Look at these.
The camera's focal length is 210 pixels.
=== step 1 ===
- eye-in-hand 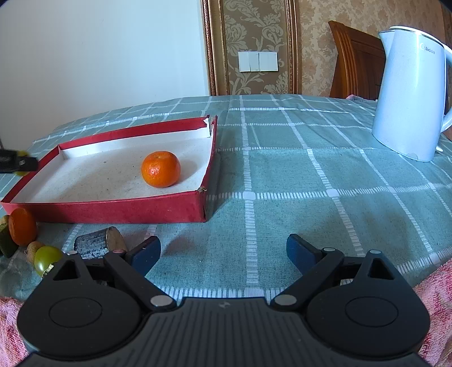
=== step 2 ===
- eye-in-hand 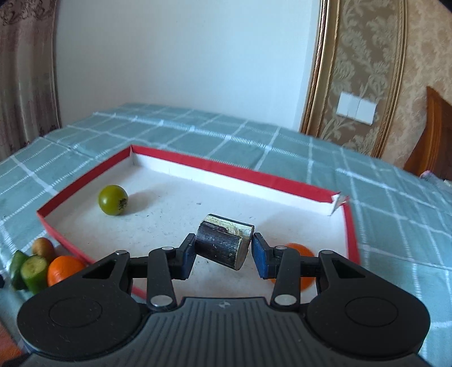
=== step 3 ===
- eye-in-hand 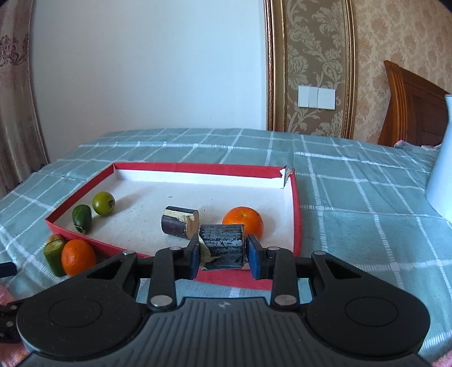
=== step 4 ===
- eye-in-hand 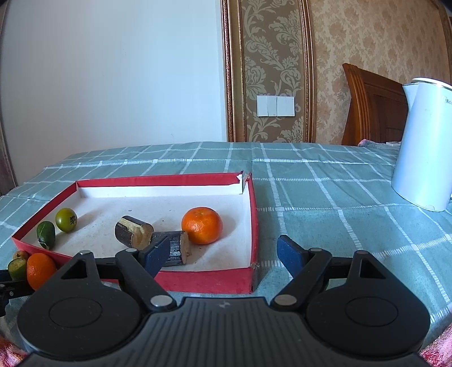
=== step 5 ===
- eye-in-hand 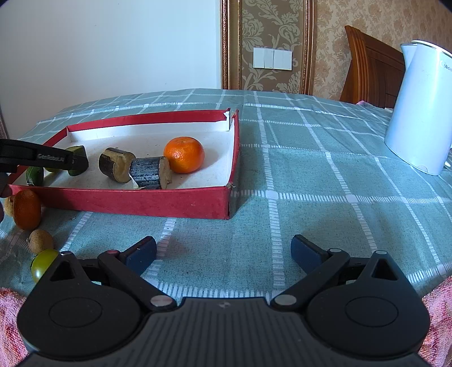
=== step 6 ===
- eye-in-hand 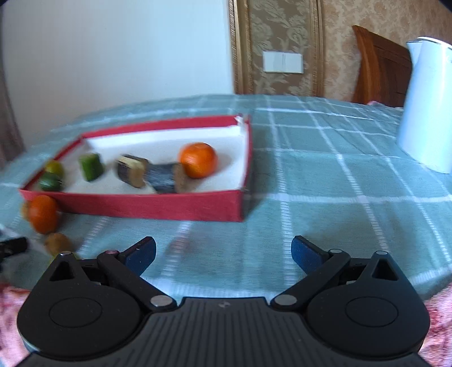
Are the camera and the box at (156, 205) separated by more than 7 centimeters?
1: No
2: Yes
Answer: 2
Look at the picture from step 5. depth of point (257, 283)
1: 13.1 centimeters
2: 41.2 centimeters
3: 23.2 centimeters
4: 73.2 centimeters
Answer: 1
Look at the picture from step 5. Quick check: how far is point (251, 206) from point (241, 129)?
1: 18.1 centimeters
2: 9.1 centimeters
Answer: 1
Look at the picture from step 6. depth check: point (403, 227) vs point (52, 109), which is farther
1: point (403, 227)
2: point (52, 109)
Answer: 2
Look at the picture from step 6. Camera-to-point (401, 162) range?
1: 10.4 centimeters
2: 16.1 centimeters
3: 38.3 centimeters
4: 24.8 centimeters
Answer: 4
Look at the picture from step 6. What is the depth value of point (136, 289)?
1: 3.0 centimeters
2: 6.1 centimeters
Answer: 2
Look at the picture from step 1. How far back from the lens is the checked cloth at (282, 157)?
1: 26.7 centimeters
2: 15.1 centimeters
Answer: 1
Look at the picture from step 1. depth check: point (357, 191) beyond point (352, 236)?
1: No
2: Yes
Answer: 2
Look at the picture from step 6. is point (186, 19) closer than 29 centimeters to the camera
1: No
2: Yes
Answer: 1
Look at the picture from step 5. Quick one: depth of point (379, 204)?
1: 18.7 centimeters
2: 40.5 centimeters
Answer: 1
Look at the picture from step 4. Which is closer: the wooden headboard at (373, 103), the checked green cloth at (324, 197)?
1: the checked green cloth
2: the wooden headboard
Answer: 1
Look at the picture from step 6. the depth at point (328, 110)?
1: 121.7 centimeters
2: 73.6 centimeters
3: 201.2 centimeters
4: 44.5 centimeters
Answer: 4
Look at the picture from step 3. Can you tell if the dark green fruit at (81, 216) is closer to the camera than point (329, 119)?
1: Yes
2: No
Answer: 1
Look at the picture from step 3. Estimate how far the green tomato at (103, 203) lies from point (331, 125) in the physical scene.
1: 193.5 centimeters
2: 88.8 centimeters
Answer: 2
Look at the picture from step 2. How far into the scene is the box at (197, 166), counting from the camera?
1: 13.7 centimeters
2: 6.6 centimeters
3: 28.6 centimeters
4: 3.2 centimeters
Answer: 3
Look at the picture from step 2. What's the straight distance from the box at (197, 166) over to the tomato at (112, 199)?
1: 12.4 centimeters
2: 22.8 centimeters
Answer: 1
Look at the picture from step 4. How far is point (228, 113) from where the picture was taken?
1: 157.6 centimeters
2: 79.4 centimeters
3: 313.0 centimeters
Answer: 2
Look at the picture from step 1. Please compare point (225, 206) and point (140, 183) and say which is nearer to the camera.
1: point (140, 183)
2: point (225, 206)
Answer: 2
